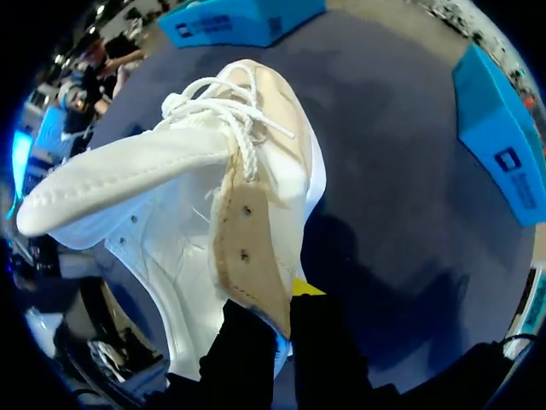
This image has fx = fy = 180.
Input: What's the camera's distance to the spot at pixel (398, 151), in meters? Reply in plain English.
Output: Measured from the camera, the spot at pixel (398, 151) is 0.203 m away.
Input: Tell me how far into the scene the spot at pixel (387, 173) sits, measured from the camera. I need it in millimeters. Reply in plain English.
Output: The z-distance from the camera to the spot at pixel (387, 173) is 203 mm.
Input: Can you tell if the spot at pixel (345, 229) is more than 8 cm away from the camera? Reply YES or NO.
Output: YES
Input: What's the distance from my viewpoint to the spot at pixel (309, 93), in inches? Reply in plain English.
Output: The distance from the camera to the spot at pixel (309, 93) is 9.0 in.
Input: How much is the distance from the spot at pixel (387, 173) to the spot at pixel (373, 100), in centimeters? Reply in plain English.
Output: Between the spot at pixel (387, 173) and the spot at pixel (373, 100), the distance is 12.3 cm.
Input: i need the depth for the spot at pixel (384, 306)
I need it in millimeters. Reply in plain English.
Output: The spot at pixel (384, 306) appears at a camera distance of 184 mm.
